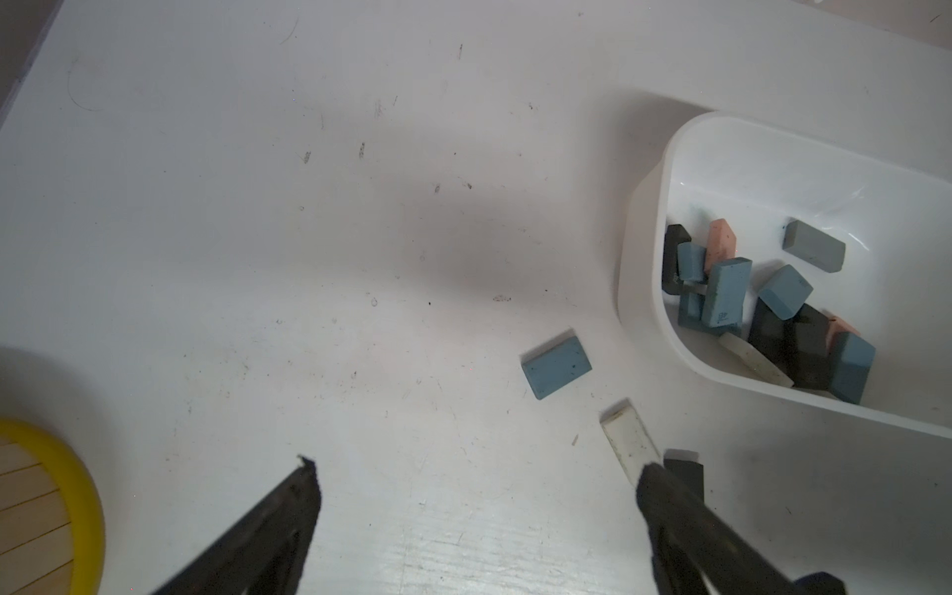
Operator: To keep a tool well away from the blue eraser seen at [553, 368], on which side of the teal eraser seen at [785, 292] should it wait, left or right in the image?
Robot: right
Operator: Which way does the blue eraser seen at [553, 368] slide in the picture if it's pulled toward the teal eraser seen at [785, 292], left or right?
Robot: right
